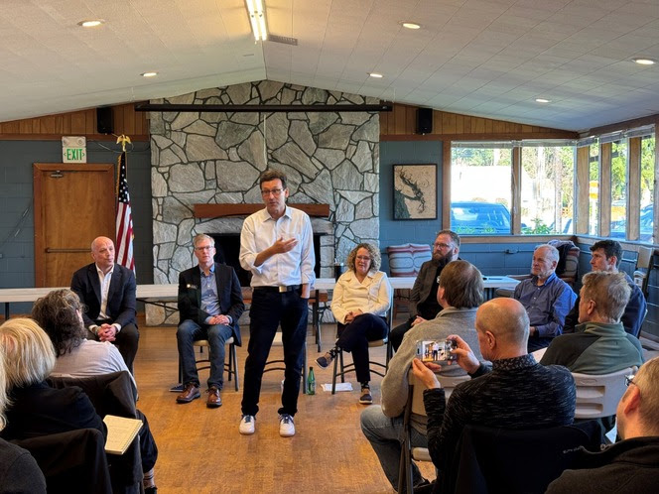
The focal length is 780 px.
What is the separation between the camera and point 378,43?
6.36 metres

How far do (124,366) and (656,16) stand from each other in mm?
3397

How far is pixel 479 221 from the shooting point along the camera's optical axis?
997 cm

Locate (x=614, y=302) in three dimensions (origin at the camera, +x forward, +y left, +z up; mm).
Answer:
(3014, -1108, -214)

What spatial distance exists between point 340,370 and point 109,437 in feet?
11.4

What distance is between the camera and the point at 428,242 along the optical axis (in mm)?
9781

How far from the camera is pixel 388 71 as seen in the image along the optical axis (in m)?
7.57

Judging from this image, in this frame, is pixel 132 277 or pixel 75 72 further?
pixel 75 72

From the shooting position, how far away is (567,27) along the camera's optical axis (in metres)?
4.87

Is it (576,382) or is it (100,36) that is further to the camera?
(100,36)

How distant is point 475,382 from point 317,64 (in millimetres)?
5924

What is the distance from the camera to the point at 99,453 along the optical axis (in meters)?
2.38

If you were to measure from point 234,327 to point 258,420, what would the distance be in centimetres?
93

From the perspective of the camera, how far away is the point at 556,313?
4.92m

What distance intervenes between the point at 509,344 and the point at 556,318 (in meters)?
2.69

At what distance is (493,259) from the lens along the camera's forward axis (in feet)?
32.3

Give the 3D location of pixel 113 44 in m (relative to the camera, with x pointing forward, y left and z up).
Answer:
(6.01, 1.67, 1.57)

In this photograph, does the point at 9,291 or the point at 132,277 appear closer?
the point at 132,277

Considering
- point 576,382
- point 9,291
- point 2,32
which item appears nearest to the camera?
point 576,382

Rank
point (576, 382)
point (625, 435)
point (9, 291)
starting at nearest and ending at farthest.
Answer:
point (625, 435) < point (576, 382) < point (9, 291)

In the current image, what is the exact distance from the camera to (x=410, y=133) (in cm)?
972

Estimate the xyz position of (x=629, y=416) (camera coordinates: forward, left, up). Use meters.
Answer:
(1.50, -0.58, -0.33)

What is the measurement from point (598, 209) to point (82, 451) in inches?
319
